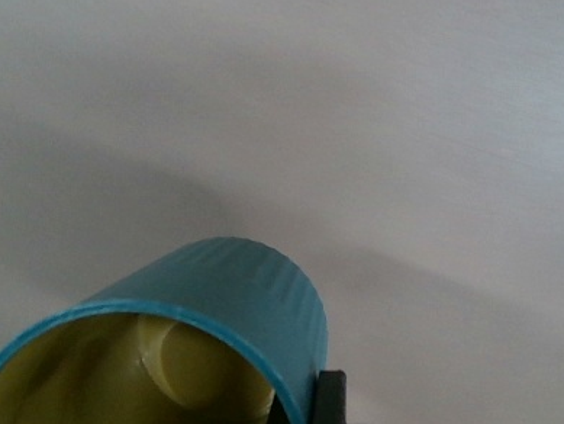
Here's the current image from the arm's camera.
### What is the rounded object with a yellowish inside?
It looks like a plastic cup.

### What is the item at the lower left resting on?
It appears to be resting on a plain, pale greyish surface.

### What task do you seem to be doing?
You seem to be grasping or handling a blue cup by its side, though a single photo doesn't show whether you're picking it up or putting it down.

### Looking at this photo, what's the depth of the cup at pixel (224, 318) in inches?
5.1 inches.

